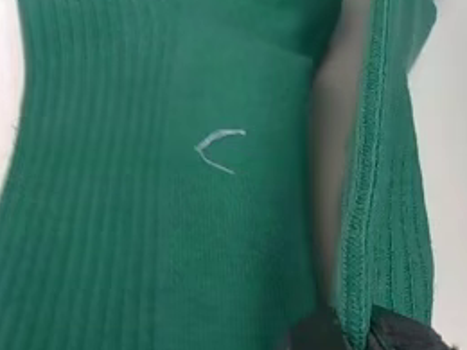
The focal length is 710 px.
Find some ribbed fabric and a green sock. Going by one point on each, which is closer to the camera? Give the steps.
Ribbed fabric: at (385, 270), depth ≈ 10.2 cm
Green sock: at (146, 270), depth ≈ 14.1 cm
Depths: 10.2 < 14.1
Closer: ribbed fabric
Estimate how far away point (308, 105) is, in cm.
17.8
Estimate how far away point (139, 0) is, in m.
0.193
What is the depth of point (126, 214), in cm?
15.1
